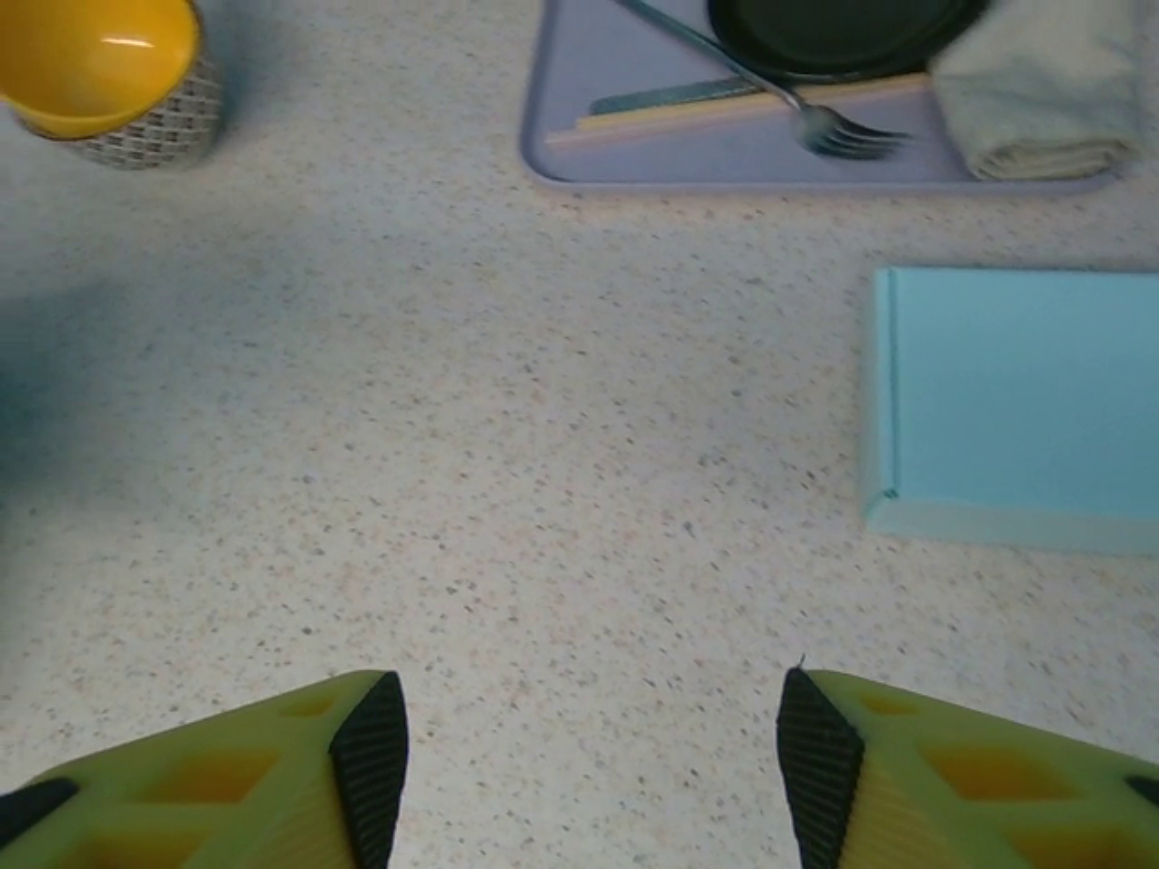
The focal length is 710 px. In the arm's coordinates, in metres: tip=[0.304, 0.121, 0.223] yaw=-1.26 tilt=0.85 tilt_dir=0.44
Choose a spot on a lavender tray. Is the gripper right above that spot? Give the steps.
Lavender tray: at (598, 53)
Going straight down, the gripper lands at: (668, 719)
Error right in the picture ≈ -0.022 m
Error up in the picture ≈ 0.364 m
Picture right, in the arm's axes = (cos(yaw), sin(yaw)) = (cos(-1.26), sin(-1.26)) = (0.306, -0.952)
Picture up, in the arm's axes = (-sin(yaw), cos(yaw)) = (0.952, 0.306)
Move = error right * picture right + error up * picture up = -0.022 * (0.306, -0.952) + 0.364 * (0.952, 0.306) = (0.340, 0.132) m
Target = tip + move = (0.304, 0.121) + (0.340, 0.132) = (0.644, 0.253) m
Distance to move = sqrt(0.340^2 + 0.132^2) = 0.365 m
Lined up (within 0.02 m)? 0.365 >= 0.02, so no
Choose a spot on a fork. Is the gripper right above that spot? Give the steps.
Fork: at (823, 131)
Going straight down, the gripper lands at: (668, 719)
Error right in the picture ≈ 0.096 m
Error up in the picture ≈ 0.284 m
Picture right, in the arm's axes = (cos(yaw), sin(yaw)) = (cos(-1.26), sin(-1.26)) = (0.306, -0.952)
Picture up, in the arm's axes = (-sin(yaw), cos(yaw)) = (0.952, 0.306)
Move = error right * picture right + error up * picture up = 0.096 * (0.306, -0.952) + 0.284 * (0.952, 0.306) = (0.300, -0.004) m
Target = tip + move = (0.304, 0.121) + (0.300, -0.004) = (0.604, 0.117) m
Distance to move = sqrt(0.300^2 + (-0.004)^2) = 0.300 m
Lined up (within 0.02 m)? 0.300 >= 0.02, so no
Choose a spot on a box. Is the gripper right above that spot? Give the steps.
Box: at (1011, 381)
Going straight down, the gripper lands at: (668, 719)
Error right in the picture ≈ 0.141 m
Error up in the picture ≈ 0.121 m
Picture right, in the arm's axes = (cos(yaw), sin(yaw)) = (cos(-1.26), sin(-1.26)) = (0.306, -0.952)
Picture up, in the arm's axes = (-sin(yaw), cos(yaw)) = (0.952, 0.306)
Move = error right * picture right + error up * picture up = 0.141 * (0.306, -0.952) + 0.121 * (0.952, 0.306) = (0.158, -0.097) m
Target = tip + move = (0.304, 0.121) + (0.158, -0.097) = (0.462, 0.024) m
Distance to move = sqrt(0.158^2 + (-0.097)^2) = 0.185 m
Lined up (within 0.02 m)? 0.185 >= 0.02, so no
